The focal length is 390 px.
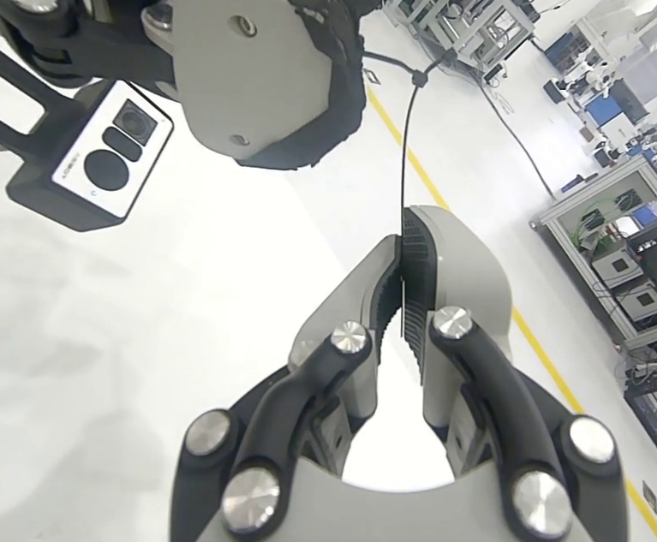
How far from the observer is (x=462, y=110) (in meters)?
3.12

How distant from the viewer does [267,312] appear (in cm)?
39.3

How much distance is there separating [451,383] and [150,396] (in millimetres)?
282

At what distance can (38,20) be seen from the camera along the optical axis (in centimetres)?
9.9

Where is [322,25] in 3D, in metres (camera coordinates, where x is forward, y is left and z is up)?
(0.091, 0.001, 0.061)

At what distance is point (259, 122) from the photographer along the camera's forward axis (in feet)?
0.40

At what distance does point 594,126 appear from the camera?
5.07m

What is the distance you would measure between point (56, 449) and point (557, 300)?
2788 mm

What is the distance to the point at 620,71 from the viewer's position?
4608 millimetres

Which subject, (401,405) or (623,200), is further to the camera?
(623,200)

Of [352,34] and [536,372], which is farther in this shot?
[536,372]

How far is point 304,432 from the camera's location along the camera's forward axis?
7.1cm

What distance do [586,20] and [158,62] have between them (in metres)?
7.07

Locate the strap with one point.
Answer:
[405, 151]

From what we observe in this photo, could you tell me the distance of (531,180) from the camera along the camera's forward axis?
133.47 inches

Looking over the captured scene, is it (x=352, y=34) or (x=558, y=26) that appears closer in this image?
(x=352, y=34)

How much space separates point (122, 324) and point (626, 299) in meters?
3.25

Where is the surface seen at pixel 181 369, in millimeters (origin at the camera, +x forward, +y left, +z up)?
(331, 108, -73)
